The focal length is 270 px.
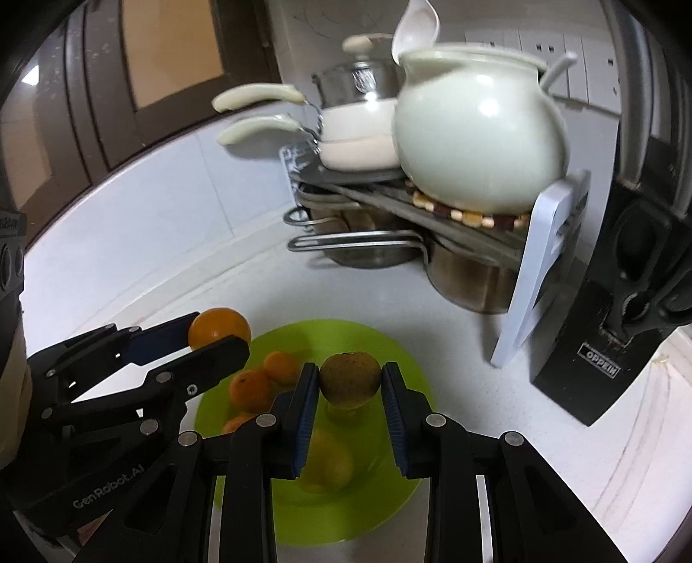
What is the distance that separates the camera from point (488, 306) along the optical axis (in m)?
0.269

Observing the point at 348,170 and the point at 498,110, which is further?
the point at 348,170

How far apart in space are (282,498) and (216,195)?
429 millimetres

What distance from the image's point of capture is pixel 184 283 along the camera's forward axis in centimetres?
40.6

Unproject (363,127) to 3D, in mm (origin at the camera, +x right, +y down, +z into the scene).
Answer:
(16, -191, 256)

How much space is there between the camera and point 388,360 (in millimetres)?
239

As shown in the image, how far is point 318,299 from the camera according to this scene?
347 millimetres

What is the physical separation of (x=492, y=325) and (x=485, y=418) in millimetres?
111

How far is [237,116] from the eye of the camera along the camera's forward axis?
0.329m

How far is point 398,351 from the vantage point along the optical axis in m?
0.240

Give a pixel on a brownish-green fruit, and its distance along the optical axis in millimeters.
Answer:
[350,379], 110 millimeters

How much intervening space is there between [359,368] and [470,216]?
0.147 m

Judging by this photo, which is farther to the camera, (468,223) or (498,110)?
(468,223)

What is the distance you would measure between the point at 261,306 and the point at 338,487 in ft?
0.862

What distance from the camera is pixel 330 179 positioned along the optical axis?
303mm

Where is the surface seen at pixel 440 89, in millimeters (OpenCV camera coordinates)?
(59, -136, 128)

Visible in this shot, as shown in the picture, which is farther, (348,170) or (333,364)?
(348,170)

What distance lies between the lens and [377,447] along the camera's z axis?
0.188 m
